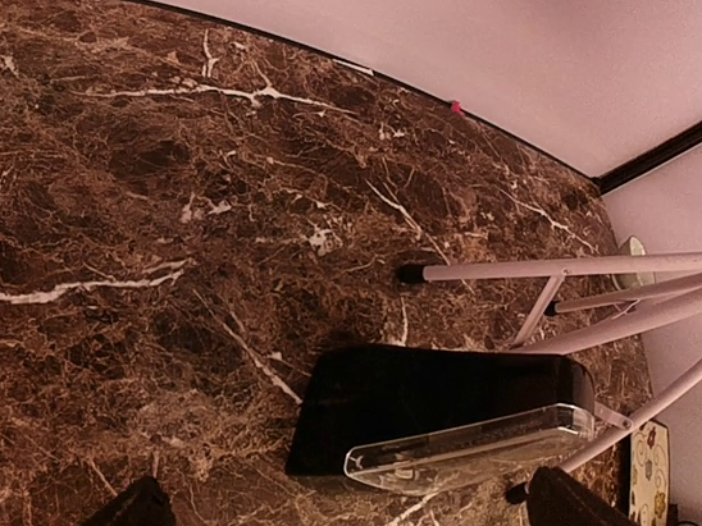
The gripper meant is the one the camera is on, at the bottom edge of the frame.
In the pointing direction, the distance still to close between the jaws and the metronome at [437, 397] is 11.9 cm.
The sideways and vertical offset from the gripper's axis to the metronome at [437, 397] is 4.8 cm right and 6.9 cm down.
